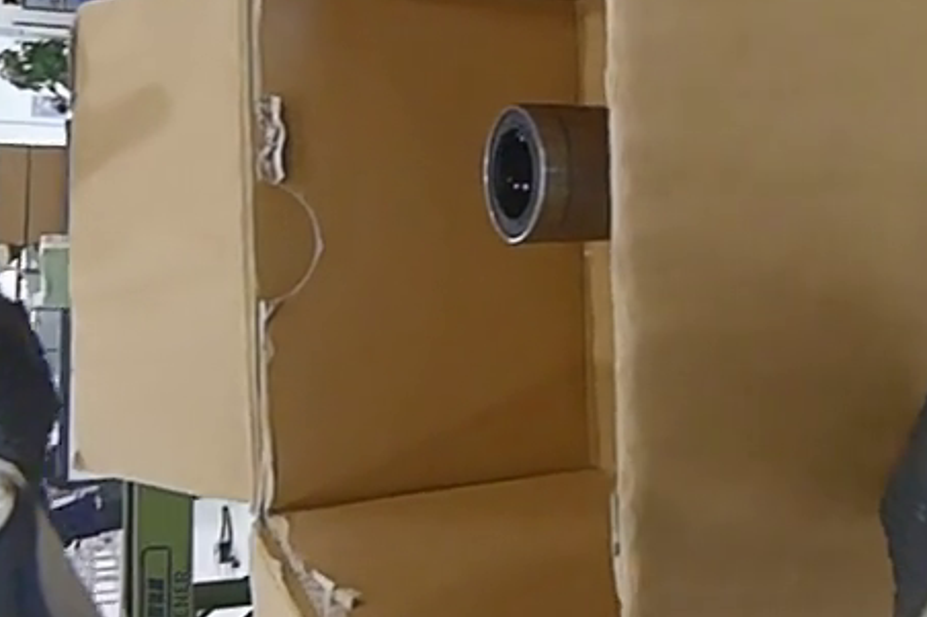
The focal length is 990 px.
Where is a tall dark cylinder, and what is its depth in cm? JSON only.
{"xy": [550, 152], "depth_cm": 35.1}
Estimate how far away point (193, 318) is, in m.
0.431
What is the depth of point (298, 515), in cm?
39.0
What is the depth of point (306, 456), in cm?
41.4
